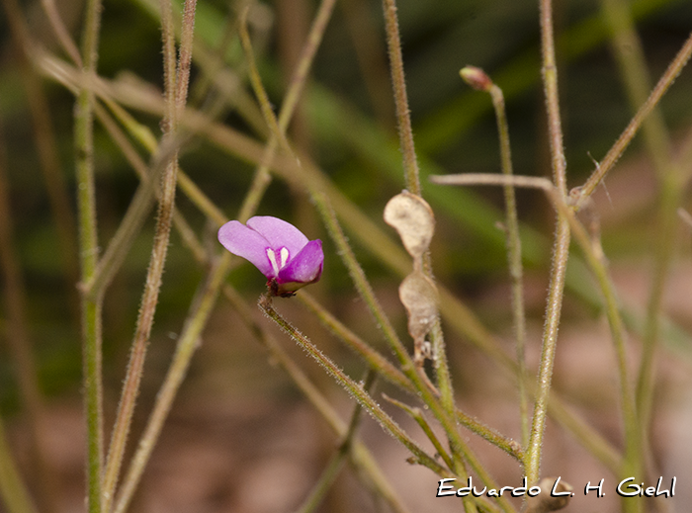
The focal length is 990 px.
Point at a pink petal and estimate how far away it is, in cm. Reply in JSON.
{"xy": [279, 233], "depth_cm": 7.2}
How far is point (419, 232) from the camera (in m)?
0.066
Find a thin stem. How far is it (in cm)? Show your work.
Location: (513, 259)
Endpoints: (498, 87), (525, 446)
Span in pixels = sqrt((525 - 498)^2 + (446 - 87)^2) = 360 px
Real span ≈ 3.1 cm
Distance = focal length * real span / span in pixels = 990 * 3.1 / 360 = 8.5 cm
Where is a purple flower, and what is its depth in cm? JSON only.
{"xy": [275, 252], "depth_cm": 7.1}
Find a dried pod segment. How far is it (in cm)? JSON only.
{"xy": [419, 311], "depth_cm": 6.7}
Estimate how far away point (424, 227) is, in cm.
6.6
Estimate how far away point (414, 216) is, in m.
0.066
